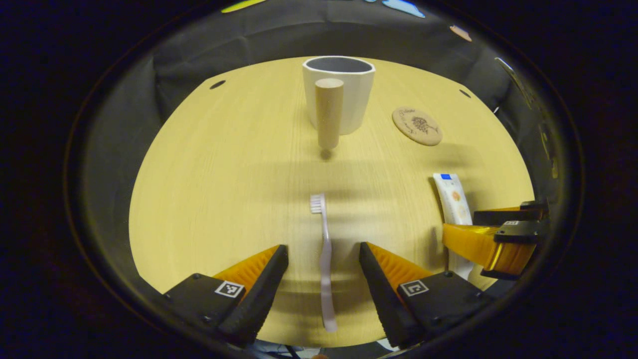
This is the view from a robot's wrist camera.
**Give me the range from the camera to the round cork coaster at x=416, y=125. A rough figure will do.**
0.25 metres

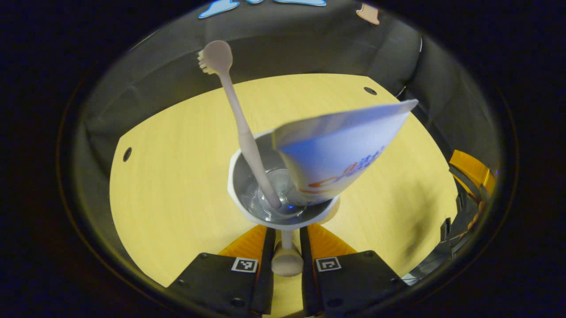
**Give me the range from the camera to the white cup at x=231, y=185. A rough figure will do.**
0.11 metres

